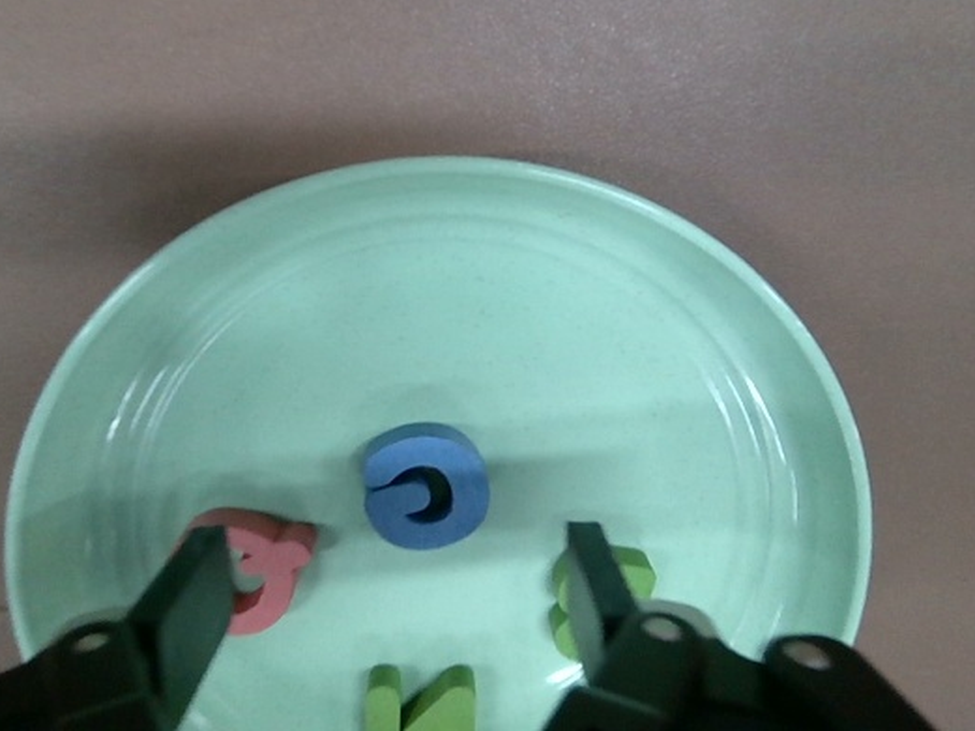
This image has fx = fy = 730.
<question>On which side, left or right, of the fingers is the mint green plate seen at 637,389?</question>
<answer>Right.</answer>
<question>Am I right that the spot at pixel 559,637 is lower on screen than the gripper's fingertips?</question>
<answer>Yes.</answer>
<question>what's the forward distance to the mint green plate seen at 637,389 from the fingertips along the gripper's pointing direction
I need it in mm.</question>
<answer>19 mm.</answer>
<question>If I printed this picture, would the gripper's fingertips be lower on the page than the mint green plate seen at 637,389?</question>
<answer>Yes.</answer>
